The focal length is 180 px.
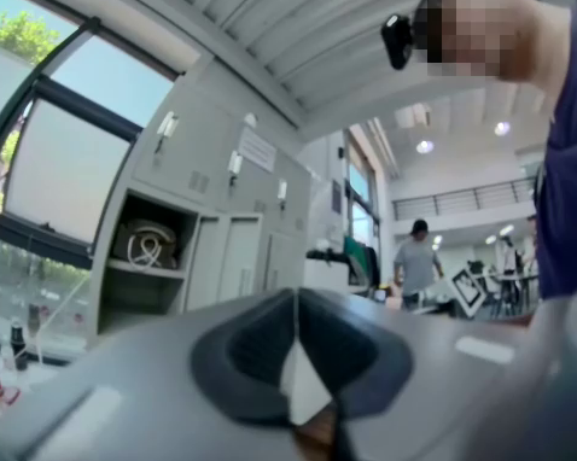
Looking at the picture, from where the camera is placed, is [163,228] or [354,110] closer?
[163,228]

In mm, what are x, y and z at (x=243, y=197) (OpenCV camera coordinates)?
(-184, -131, 713)

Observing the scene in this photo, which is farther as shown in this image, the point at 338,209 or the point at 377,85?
the point at 338,209

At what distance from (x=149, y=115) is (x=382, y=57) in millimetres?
1958

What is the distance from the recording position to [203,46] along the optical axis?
888 millimetres

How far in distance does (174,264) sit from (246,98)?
1439 millimetres

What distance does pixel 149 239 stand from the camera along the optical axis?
543 millimetres

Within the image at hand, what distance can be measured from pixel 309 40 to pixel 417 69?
3.105 ft

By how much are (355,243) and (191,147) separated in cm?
227.5

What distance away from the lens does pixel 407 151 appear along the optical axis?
4706mm

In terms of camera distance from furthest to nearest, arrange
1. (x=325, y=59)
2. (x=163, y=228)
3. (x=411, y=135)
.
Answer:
(x=411, y=135), (x=325, y=59), (x=163, y=228)

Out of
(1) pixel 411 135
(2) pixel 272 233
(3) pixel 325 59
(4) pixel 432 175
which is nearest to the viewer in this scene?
(2) pixel 272 233

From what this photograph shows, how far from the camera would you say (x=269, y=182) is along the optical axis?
2.728 ft

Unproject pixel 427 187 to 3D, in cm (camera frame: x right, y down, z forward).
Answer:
(430.8, -118.1, 464.2)

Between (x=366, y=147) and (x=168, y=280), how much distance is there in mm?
5332

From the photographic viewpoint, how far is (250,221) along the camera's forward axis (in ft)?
1.649

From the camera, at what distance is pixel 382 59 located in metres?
1.032

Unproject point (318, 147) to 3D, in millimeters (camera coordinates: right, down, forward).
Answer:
(384, -1063, 2160)

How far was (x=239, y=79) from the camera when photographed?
122.5cm

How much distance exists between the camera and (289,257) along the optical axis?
89.4cm

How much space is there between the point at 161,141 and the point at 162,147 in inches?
0.80

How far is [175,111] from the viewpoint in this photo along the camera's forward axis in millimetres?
485
